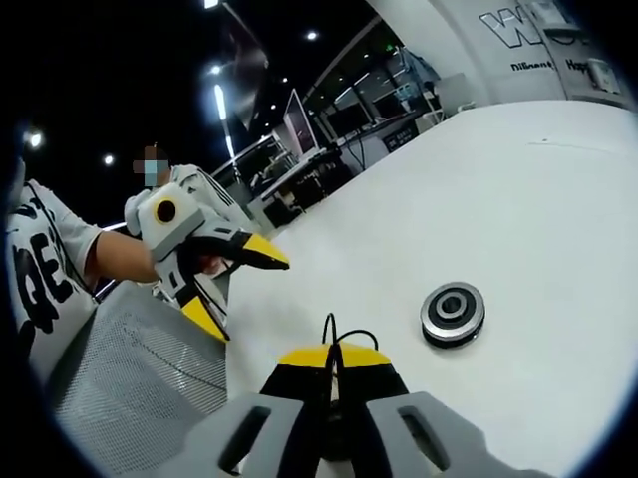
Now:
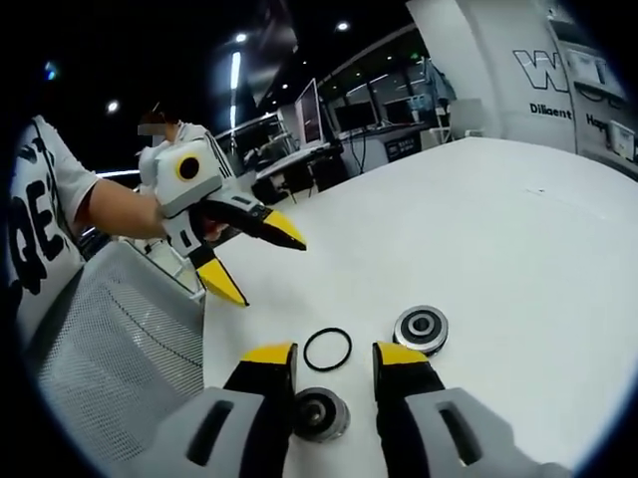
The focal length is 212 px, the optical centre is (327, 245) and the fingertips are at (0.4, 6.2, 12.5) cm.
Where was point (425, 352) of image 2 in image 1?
[461, 338]
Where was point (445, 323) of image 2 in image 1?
[479, 298]
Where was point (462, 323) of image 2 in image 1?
[496, 296]
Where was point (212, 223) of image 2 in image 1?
[206, 258]
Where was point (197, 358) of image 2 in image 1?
[223, 385]
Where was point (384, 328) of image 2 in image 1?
[410, 317]
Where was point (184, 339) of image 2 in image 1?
[208, 366]
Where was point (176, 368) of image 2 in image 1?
[203, 395]
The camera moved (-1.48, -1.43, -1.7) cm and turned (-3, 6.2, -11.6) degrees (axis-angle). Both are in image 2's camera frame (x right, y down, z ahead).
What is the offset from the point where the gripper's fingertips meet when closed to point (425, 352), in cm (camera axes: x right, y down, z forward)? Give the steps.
Match in image 1: (461, 338)
Lens distortion: too large to triangulate
Estimated depth ~ 12.5 cm
Right of the camera ~ 7.0 cm
Down from the camera ~ 7.7 cm
Offset = (right, down, depth) - fingertips = (7.0, 7.7, 12.5) - (0.4, 6.2, 12.5) = (6.6, 1.5, 0.0) cm
Is that point where the fingertips would close? no
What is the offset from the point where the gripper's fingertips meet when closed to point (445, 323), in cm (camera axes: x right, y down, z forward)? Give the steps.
Match in image 1: (479, 298)
Lens distortion: significant, but it mostly cancels in the depth
Without the rotation = (479, 298) rotated by (3, -6.2, 11.6) degrees = (434, 308)
Shift in y = 308 - 323 = -15 px
Pixels from centre = 308 - 245 = 63 px
Depth = (focal length * move down - pixels from centre * move ahead) / shift = (212 * (-1.43) - 63 * (-1.7)) / (-15) = (-303.16 - (-107.1)) / (-15) = -196.06 / (-15) = 13.1 cm
Right of the camera ~ 8.7 cm
Down from the camera ~ 5.7 cm
Offset = (right, down, depth) - fingertips = (8.7, 5.7, 13.1) - (0.4, 6.2, 12.5) = (8.3, -0.5, 0.6) cm
Is that point where the fingertips would close? no
